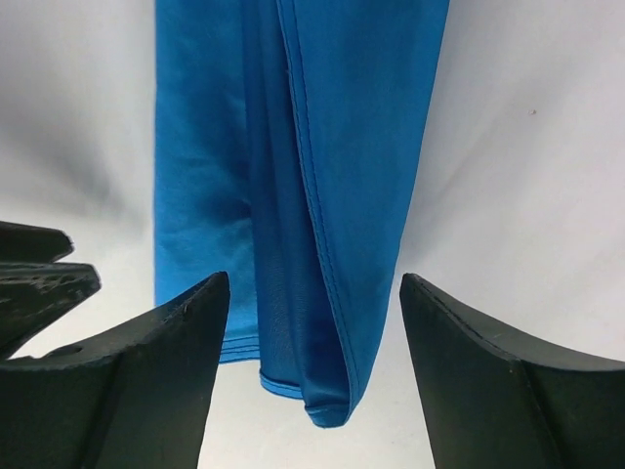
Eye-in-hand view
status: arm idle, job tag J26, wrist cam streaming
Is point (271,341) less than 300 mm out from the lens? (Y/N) Y
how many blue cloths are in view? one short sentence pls There is one blue cloth in view.
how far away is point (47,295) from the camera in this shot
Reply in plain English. In this image, the depth of point (47,295) is roughly 132 mm.
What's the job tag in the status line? Job tag J26
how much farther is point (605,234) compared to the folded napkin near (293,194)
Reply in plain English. From the camera, point (605,234) is more distant than the folded napkin near (293,194) by 25 mm.
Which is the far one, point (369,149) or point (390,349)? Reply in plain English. As for point (369,149) and point (390,349), the farther away is point (390,349).
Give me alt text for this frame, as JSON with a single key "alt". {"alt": "A folded blue cloth on a pale surface, with dark gripper parts at the edges of the view"}
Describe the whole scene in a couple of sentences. A piece of blue fabric with stitched hems lies loosely folded on a plain, pale surface, running off the top of the frame. Two black gripper fingers come in from the bottom corners, and another dark jaw-like part shows at the left edge.
